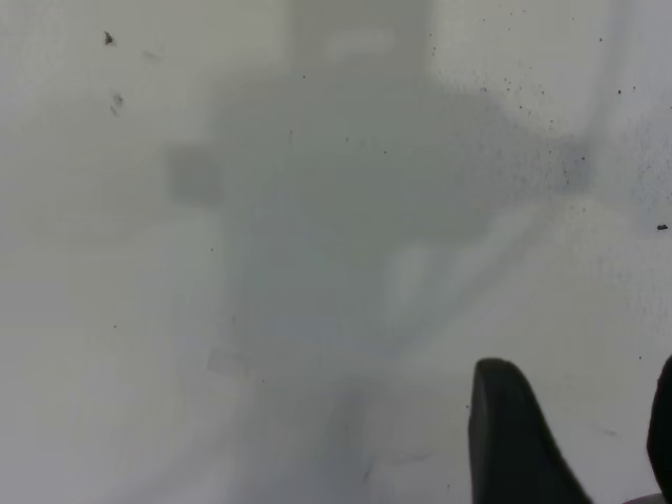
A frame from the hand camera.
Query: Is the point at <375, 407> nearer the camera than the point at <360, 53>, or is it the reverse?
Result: the point at <360, 53>
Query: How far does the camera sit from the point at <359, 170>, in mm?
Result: 245 mm
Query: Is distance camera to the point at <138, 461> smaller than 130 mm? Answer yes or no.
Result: no
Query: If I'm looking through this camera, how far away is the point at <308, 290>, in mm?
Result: 265 mm
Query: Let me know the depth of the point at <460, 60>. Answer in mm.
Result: 229 mm
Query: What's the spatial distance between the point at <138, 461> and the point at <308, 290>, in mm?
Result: 121 mm
